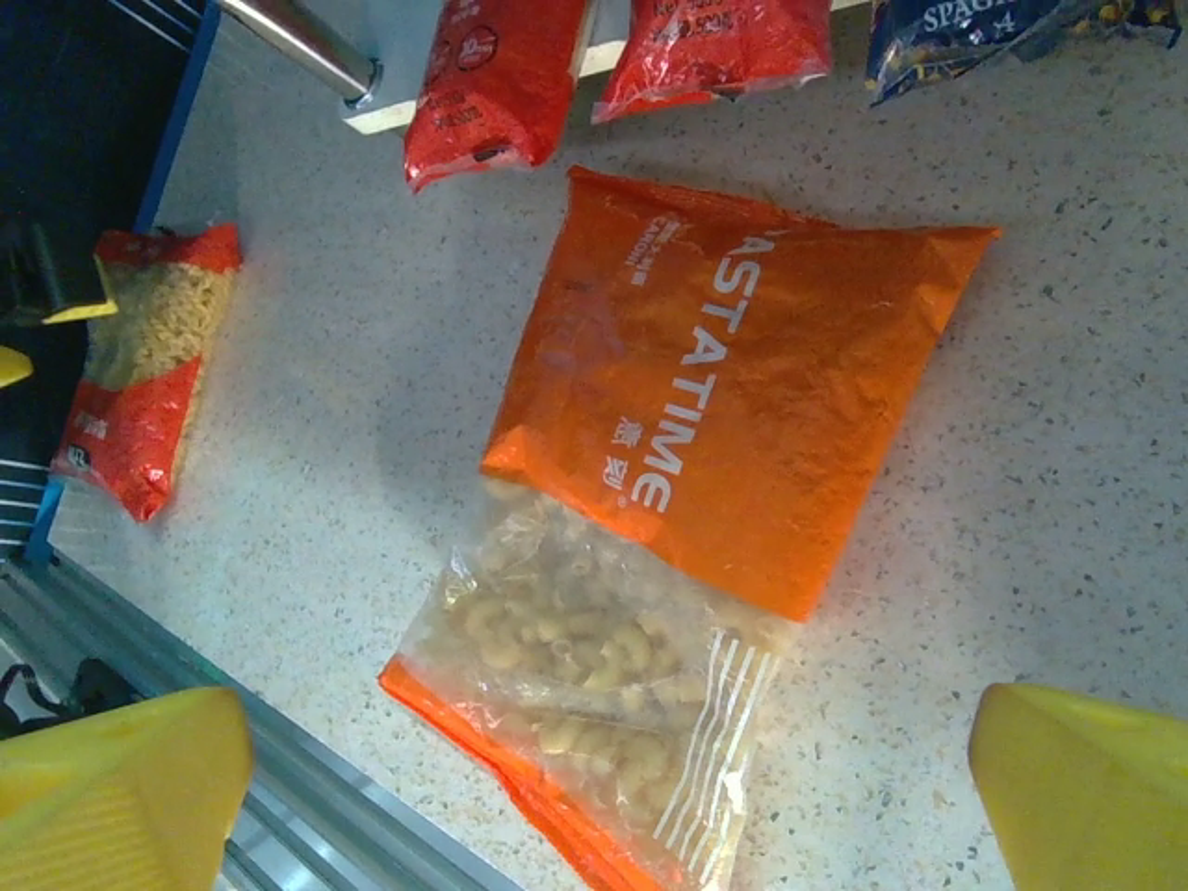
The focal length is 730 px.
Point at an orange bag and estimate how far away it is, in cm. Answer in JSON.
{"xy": [724, 353], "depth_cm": 25.9}
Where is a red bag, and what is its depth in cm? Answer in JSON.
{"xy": [502, 75], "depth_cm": 29.0}
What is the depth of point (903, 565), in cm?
26.1
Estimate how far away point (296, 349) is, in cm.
49.2
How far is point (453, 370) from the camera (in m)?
0.41
